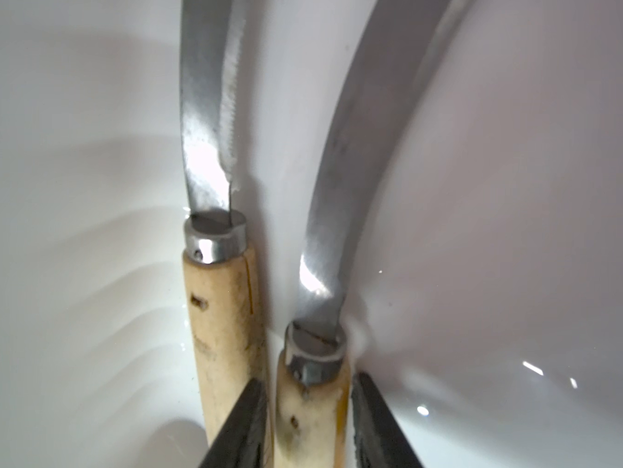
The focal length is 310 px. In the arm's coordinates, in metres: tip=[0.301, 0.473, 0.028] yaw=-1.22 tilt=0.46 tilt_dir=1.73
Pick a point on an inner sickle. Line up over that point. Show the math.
Inner sickle: at (308, 432)
Spot straight below the gripper: (312, 397)
Error right in the picture ≈ 0.004 m
Error up in the picture ≈ 0.003 m
Picture right, in the arm's axes = (cos(yaw), sin(yaw)) = (cos(-1.22), sin(-1.22)) = (0.344, -0.939)
Picture up, in the arm's axes = (-sin(yaw), cos(yaw)) = (0.939, 0.344)
Move = error right · picture right + error up · picture up = 0.004 · (0.344, -0.939) + 0.003 · (0.939, 0.344) = (0.004, -0.003) m
Target = tip + move = (0.301, 0.473) + (0.004, -0.003) = (0.305, 0.470) m
Distance to move = √(0.004² + (-0.003)²) = 0.005 m
Lined up to begin with (within 0.02 m)? 0.005 < 0.02, so yes
